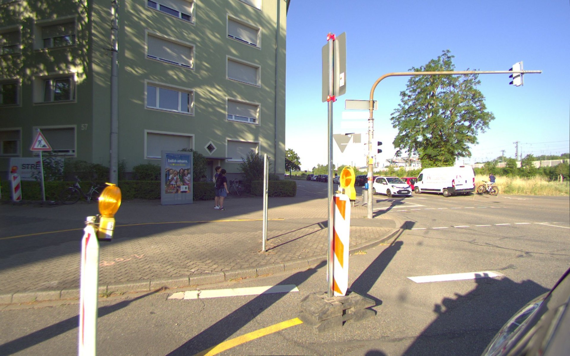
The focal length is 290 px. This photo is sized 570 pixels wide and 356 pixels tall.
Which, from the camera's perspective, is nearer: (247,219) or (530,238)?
(530,238)

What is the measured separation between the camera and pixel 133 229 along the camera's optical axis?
7550 mm

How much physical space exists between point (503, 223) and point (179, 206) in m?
11.6

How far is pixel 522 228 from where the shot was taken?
8.16 meters

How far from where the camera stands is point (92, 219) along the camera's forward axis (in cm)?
900

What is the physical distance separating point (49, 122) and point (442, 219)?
66.2 feet

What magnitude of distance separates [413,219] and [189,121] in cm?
1480

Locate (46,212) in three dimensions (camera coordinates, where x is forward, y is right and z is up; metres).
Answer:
(10.37, -8.26, -1.27)

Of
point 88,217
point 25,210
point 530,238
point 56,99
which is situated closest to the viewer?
point 530,238

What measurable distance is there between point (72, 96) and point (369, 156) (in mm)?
16445

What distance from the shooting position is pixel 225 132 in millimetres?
21132

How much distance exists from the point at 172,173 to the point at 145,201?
7.43 feet

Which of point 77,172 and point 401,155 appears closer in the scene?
point 77,172

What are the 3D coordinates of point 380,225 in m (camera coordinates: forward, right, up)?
(8.80, 2.97, -1.47)

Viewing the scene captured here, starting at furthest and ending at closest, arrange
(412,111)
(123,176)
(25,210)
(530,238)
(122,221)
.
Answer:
1. (412,111)
2. (123,176)
3. (25,210)
4. (122,221)
5. (530,238)

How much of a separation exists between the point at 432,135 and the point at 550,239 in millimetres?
29771

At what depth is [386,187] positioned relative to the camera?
2168cm

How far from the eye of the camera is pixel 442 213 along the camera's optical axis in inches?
471

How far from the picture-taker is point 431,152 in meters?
36.1

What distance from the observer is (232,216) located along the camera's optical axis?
32.9 feet

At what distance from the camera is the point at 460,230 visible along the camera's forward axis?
8.27 metres

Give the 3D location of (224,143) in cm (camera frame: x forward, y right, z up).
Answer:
(2113, -403, 214)

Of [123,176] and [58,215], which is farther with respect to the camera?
[123,176]
